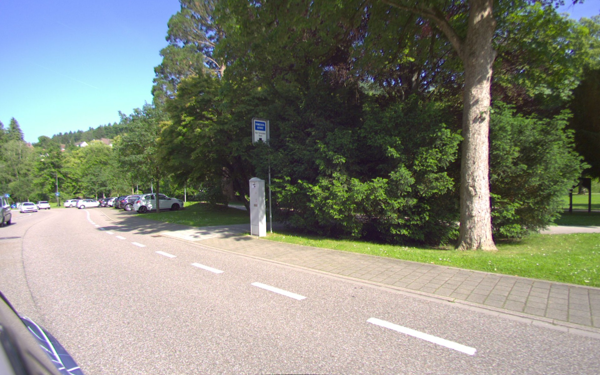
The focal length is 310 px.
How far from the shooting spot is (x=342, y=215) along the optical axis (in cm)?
779

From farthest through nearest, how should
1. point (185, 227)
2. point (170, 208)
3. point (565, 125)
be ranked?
point (170, 208), point (185, 227), point (565, 125)

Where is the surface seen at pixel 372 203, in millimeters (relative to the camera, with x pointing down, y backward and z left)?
(425, -7841, -1946)

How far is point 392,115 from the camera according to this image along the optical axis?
775 centimetres

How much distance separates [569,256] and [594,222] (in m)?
8.94

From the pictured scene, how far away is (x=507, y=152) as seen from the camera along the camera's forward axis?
733cm

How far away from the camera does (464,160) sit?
7.44 metres

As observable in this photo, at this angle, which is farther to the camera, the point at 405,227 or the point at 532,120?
the point at 405,227

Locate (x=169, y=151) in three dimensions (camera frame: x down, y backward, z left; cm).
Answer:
(-175, -1590, 643)

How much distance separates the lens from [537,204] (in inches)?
294

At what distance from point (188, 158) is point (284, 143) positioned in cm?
789

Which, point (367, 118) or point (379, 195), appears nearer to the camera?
point (379, 195)

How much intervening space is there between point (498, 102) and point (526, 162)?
155 centimetres

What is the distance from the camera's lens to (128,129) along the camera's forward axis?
881 inches

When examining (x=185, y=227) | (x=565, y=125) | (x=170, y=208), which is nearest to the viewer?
(x=565, y=125)

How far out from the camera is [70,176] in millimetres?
69248

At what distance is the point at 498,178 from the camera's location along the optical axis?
7.63 meters

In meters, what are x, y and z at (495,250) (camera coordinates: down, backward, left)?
(1.38, -6.95, -4.47)

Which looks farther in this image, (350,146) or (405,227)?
(405,227)

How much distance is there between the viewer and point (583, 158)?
7.09m

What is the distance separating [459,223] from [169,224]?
12.0m

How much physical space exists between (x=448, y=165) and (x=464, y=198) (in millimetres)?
857

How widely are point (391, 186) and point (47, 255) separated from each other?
8.63 m
